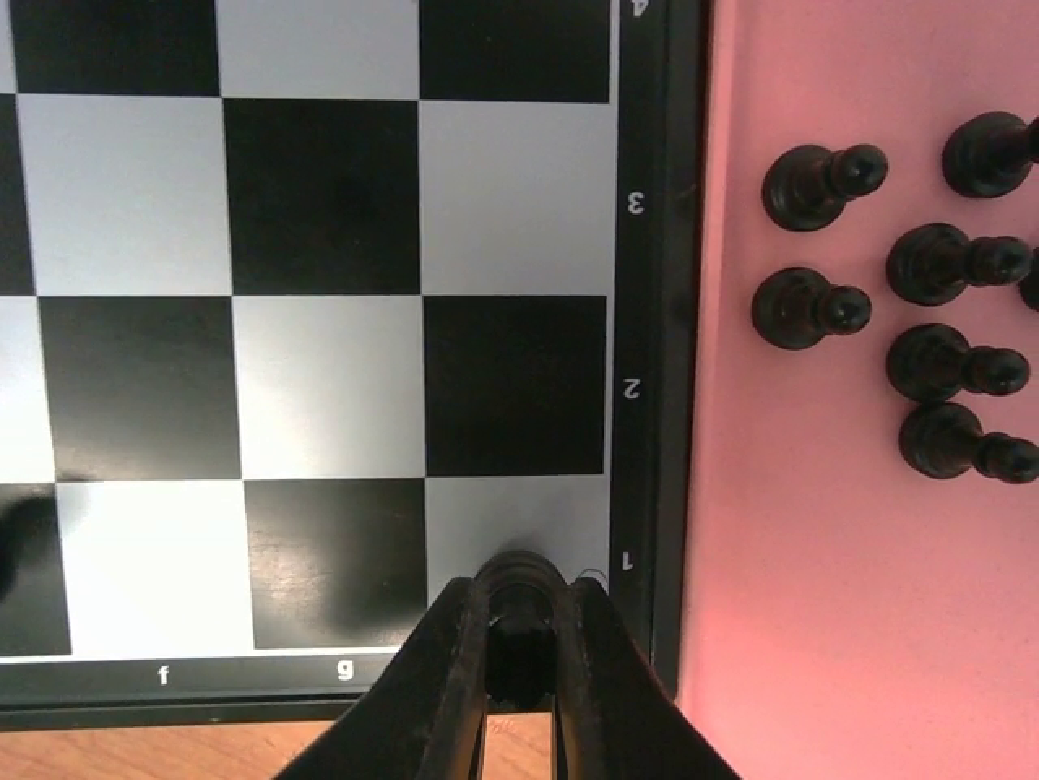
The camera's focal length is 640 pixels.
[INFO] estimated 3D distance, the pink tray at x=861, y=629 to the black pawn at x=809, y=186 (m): 0.093
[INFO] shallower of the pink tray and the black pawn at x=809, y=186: black pawn
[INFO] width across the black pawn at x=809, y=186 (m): 0.014
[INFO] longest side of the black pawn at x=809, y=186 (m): 0.021
